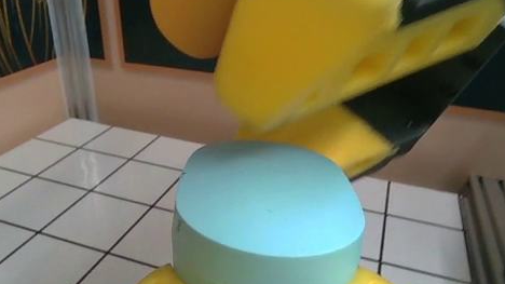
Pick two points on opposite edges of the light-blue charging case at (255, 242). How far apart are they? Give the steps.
Real size ≈ 3.6 cm
Opposite edges: (172, 231), (359, 257)
Size in the image = √((359 − 172)² + (257 − 231)²) = 189 px
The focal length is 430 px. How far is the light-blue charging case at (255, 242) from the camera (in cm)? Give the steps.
Distance = focal length × real size / size in the image = 430 × 3.6 / 189 = 8.2 cm
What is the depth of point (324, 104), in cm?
9.5
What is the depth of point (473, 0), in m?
0.083
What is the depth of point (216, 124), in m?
0.793
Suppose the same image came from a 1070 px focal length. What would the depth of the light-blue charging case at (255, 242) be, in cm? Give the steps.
Distance = focal length × real size / size in the image = 1070 × 3.6 / 189 = 20.4 cm
